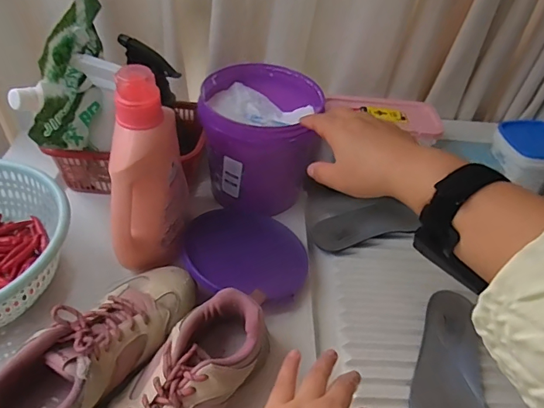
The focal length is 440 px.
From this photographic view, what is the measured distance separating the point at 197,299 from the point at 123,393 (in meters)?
0.131

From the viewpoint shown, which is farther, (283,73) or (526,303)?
(283,73)

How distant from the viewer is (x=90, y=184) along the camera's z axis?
63.0 centimetres

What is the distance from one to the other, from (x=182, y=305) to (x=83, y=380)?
126 mm

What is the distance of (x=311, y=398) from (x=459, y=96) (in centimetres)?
61.8

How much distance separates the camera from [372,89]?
0.722 metres

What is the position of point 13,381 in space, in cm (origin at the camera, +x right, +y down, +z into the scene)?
(-22.0, 15.1, 37.1)

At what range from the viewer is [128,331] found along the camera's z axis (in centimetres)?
41.5

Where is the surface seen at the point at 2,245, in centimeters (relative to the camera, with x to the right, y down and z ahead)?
(-32.3, 5.0, 52.2)

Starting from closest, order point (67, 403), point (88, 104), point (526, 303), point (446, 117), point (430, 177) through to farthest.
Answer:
point (526, 303) < point (430, 177) < point (67, 403) < point (88, 104) < point (446, 117)

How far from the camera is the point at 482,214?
0.941 ft

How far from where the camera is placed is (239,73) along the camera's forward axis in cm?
64.4

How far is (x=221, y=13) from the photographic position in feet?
2.109

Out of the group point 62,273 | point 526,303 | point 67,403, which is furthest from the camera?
point 62,273

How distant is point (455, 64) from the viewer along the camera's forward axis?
712mm

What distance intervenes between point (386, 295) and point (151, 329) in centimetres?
30.3

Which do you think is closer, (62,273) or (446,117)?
(62,273)

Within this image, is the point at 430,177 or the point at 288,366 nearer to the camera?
the point at 430,177

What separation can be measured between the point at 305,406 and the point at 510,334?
0.156 m

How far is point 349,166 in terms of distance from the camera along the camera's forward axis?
0.369 meters

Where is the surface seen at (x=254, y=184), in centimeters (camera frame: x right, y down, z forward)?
(-2.4, -2.7, 59.5)

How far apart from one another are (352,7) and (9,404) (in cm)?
65.8

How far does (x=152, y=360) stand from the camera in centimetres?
41.6
